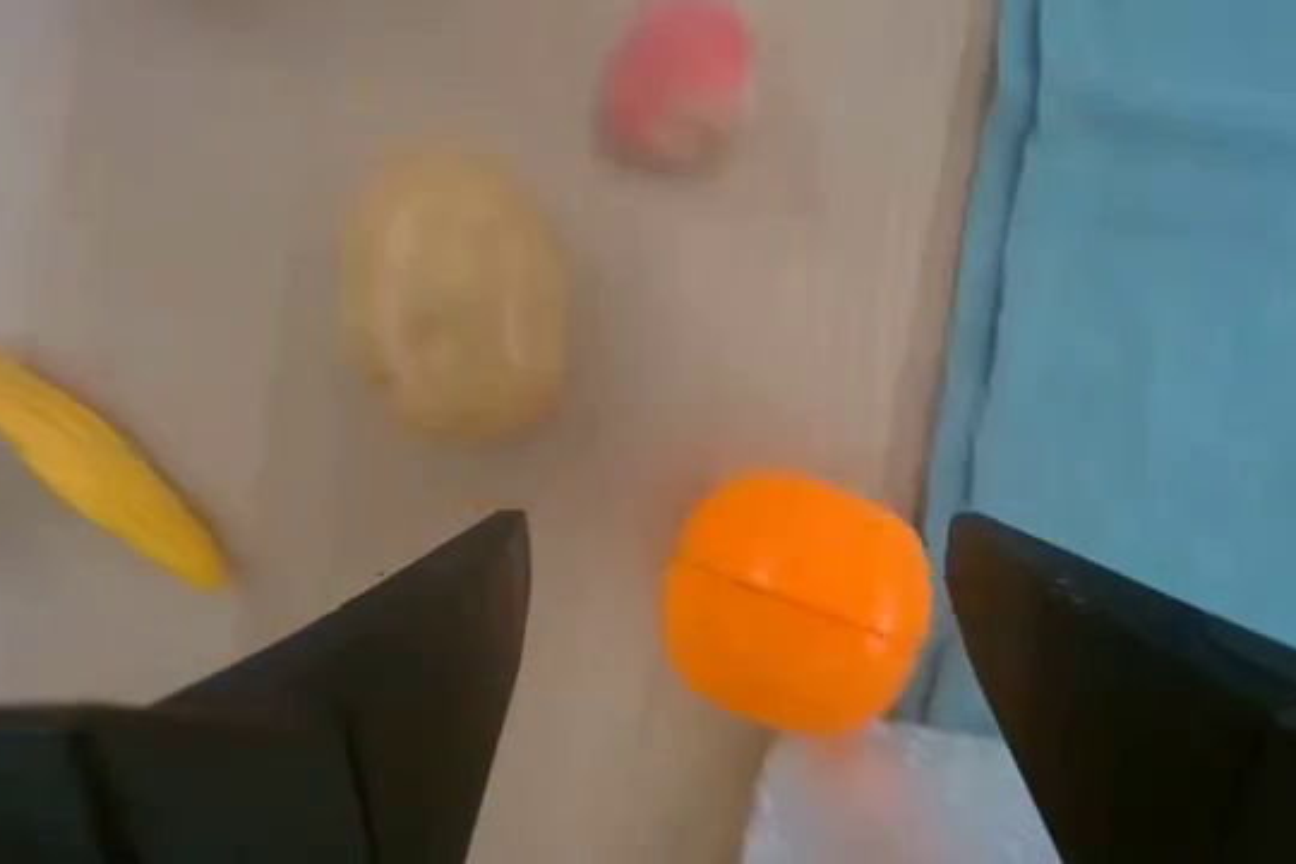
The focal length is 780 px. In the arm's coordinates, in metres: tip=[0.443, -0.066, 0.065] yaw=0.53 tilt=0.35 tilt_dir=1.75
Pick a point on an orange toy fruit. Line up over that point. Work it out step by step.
Orange toy fruit: at (800, 572)
Going straight down, the gripper lands at: (656, 495)
Gap right in the image ≈ 0.020 m
Gap up in the image ≈ -0.009 m
Image right, in the arm's axes = (cos(yaw), sin(yaw)) = (cos(0.53), sin(0.53)) = (0.863, 0.506)
Image up, in the arm's axes = (-sin(yaw), cos(yaw)) = (-0.506, 0.863)
Move = gap right × image right + gap up × image up = 0.020 × (0.863, 0.506) + (-0.009) × (-0.506, 0.863) = (0.022, 0.002) m
Target = tip + move = (0.443, -0.066) + (0.022, 0.002) = (0.465, -0.064) m
Length of the move = √(0.022² + 0.002²) = 0.022 m
Lined up to begin with (within 0.02 m)? 0.022 ≥ 0.02, so no
